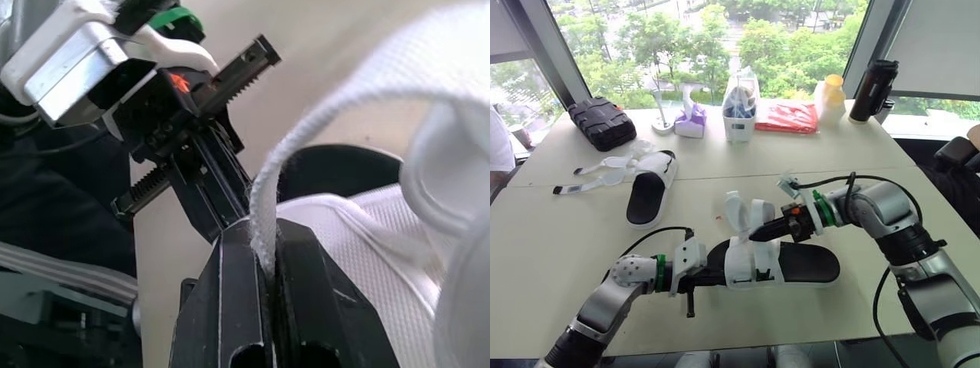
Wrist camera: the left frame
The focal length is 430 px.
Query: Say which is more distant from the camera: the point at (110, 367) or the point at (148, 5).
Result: the point at (110, 367)
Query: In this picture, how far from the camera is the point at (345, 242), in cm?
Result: approximately 16.6 centimetres
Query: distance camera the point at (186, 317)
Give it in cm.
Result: approximately 6.7 centimetres
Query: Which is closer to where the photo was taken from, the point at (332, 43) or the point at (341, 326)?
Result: the point at (341, 326)
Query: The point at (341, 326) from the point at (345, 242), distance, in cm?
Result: approximately 10.6 centimetres
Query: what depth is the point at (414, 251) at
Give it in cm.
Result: approximately 14.9 centimetres
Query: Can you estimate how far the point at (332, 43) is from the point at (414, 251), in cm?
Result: approximately 14.9 centimetres
